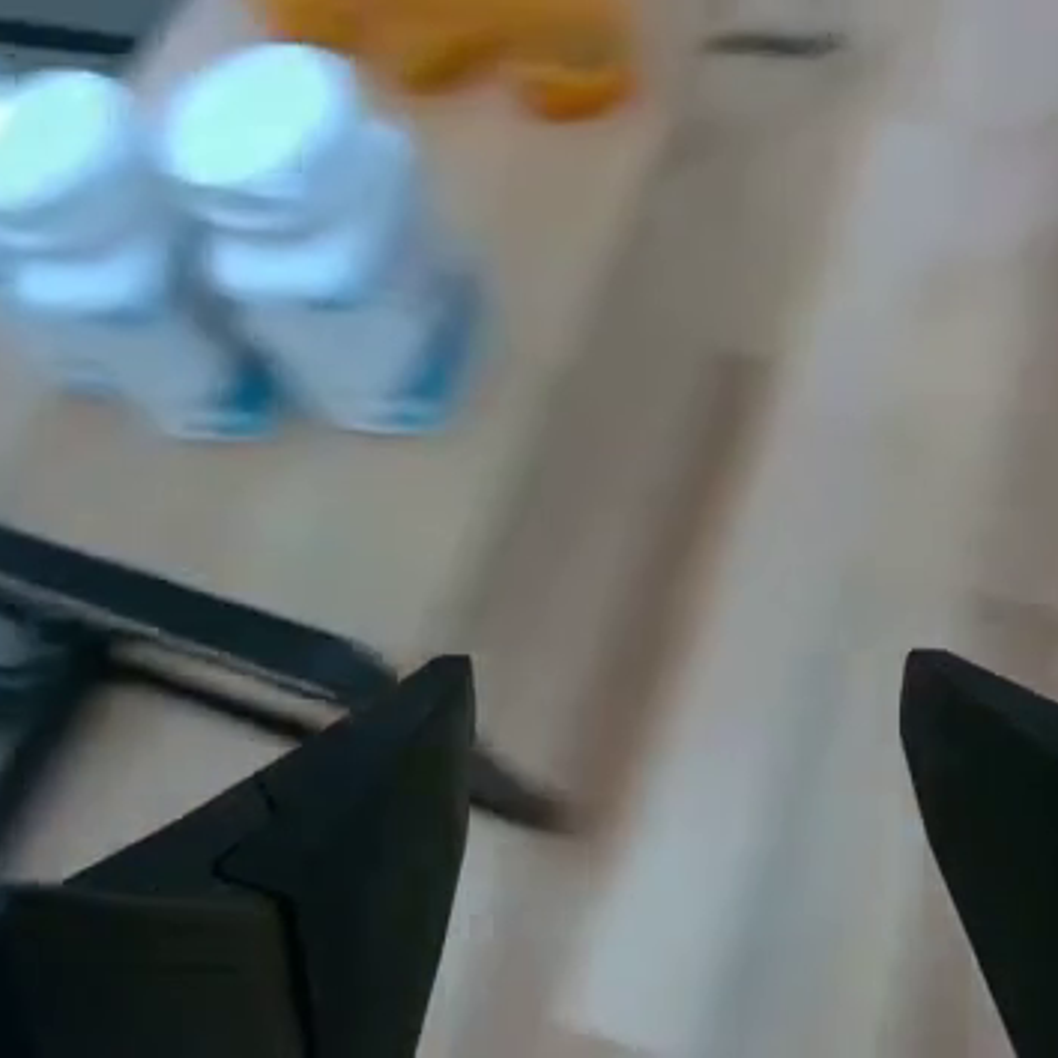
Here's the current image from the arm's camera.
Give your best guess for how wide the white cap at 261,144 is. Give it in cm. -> around 3.9 cm
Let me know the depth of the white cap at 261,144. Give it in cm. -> around 18.2 cm
